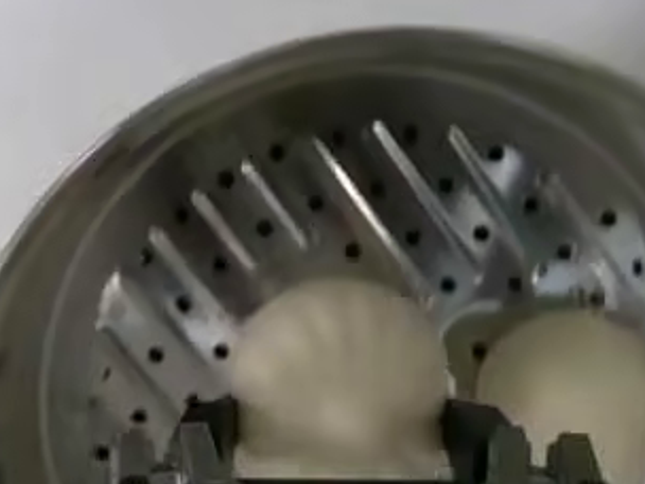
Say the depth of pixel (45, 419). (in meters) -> approx. 0.275 m
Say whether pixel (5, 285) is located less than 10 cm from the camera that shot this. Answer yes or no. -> no
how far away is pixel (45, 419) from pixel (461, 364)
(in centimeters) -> approx. 17.1 cm
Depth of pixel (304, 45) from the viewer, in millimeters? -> approx. 205 mm
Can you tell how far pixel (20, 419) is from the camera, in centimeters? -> approx. 25.9 cm
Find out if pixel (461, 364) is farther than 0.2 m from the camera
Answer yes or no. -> yes
